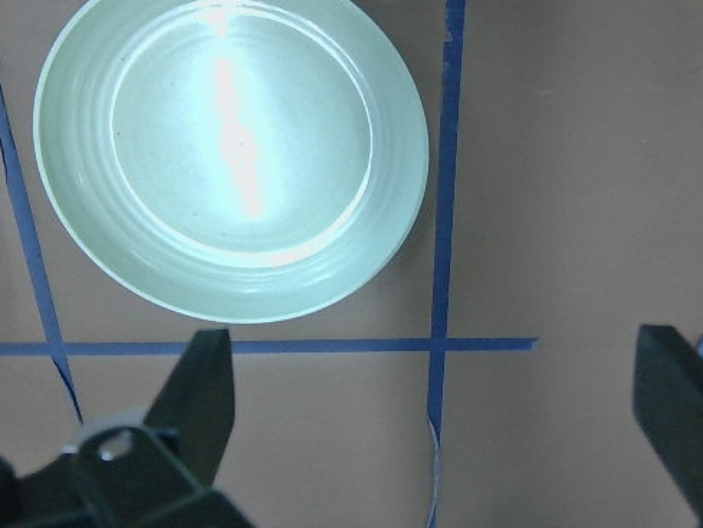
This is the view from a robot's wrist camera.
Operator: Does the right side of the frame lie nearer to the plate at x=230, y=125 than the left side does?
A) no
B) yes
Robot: A)
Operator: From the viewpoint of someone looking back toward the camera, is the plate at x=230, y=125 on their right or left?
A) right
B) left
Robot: A)
